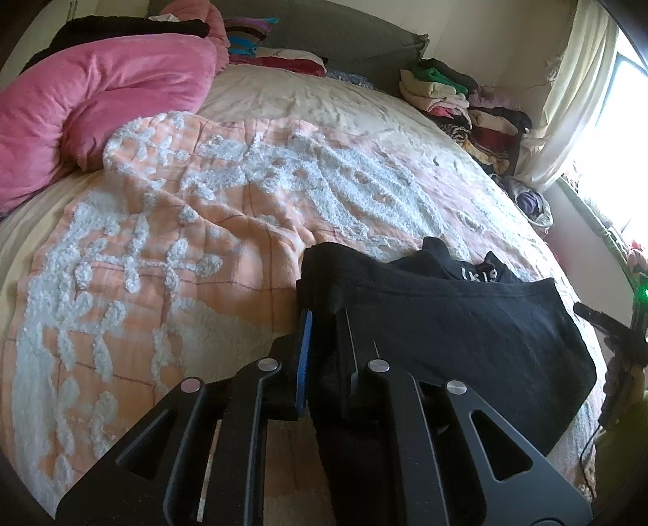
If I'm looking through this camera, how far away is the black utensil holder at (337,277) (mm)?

The camera can't see the black utensil holder from here.

Ranking the black garment at (446,324) and the point at (291,89) by distance from the camera, which comes out farther?

the point at (291,89)

